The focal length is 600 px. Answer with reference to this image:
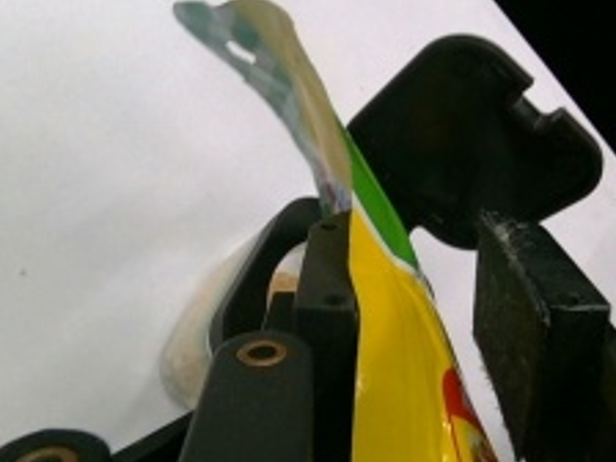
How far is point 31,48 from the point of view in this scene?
27.9 centimetres

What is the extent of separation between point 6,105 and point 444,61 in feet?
0.622

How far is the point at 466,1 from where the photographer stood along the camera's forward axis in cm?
44.1

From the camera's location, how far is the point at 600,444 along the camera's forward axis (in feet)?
0.229

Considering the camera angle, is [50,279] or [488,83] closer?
[488,83]

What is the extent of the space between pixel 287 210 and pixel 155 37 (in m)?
0.147

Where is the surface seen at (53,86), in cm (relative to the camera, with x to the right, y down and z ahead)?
(-11.2, -6.4, 27.8)

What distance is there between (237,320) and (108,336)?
0.269 feet

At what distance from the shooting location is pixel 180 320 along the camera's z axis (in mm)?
268

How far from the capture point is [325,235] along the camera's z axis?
0.106 m

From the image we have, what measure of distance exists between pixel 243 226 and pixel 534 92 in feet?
0.890

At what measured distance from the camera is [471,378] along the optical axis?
32.8cm

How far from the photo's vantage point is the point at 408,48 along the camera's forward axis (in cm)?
39.6

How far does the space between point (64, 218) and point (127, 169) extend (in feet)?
0.121

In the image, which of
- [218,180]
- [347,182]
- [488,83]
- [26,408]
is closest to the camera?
[347,182]

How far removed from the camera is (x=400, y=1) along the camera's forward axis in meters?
0.407

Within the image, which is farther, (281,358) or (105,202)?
(105,202)

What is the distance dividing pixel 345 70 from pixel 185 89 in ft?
0.338

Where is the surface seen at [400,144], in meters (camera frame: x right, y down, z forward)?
(0.032, -0.030, 0.205)

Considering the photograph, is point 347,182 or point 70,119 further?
point 70,119

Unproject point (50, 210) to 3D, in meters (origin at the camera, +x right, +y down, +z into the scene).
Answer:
(-0.107, -0.008, 0.259)

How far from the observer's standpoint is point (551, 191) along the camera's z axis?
0.193 metres

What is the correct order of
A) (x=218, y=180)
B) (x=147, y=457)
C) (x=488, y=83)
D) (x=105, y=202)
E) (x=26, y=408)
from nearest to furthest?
(x=147, y=457) < (x=488, y=83) < (x=26, y=408) < (x=105, y=202) < (x=218, y=180)
